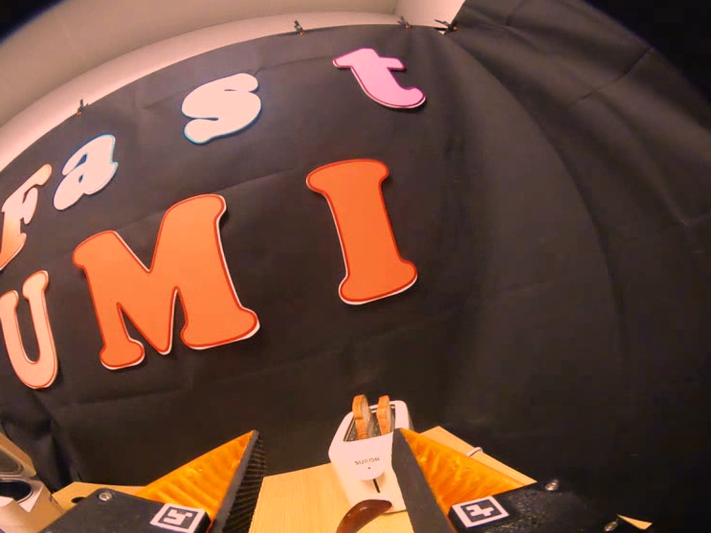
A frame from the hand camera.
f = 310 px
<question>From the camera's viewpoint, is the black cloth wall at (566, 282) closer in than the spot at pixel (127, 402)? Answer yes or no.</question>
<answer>no</answer>
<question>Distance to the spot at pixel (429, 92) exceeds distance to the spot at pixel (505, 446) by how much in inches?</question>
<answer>The extra depth of the spot at pixel (429, 92) over the spot at pixel (505, 446) is 9.1 inches.</answer>
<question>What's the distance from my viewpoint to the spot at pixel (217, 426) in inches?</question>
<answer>The camera depth at the spot at pixel (217, 426) is 19.7 inches.</answer>
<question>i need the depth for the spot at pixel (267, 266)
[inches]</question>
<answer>The range from the camera to the spot at pixel (267, 266) is 22.3 inches.</answer>
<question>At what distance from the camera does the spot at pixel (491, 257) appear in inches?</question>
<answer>The spot at pixel (491, 257) has a depth from the camera of 26.0 inches.</answer>
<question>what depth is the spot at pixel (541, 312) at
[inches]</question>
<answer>The depth of the spot at pixel (541, 312) is 23.1 inches.</answer>
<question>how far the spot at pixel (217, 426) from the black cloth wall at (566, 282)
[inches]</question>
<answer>The spot at pixel (217, 426) and the black cloth wall at (566, 282) sit about 32.3 inches from each other.</answer>
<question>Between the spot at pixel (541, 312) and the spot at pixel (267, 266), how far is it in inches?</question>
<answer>The 3D distance between the spot at pixel (267, 266) and the spot at pixel (541, 312) comes to 23.2 inches.</answer>
